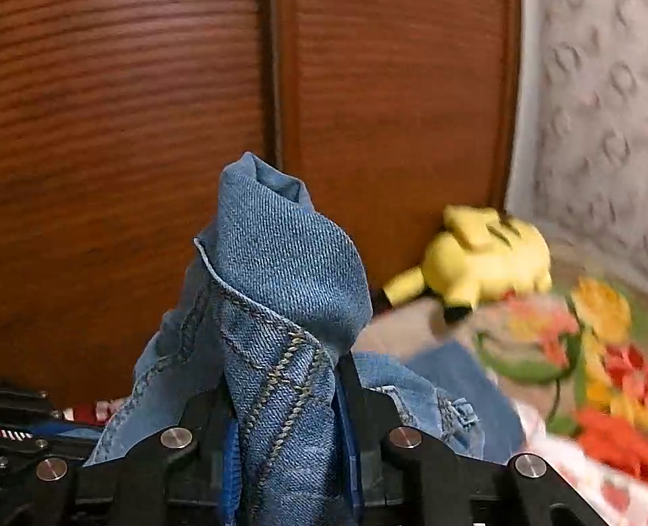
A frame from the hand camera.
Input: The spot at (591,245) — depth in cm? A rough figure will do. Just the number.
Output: 170
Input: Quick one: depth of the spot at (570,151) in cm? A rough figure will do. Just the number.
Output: 167
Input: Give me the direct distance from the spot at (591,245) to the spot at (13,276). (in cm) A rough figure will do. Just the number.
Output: 212
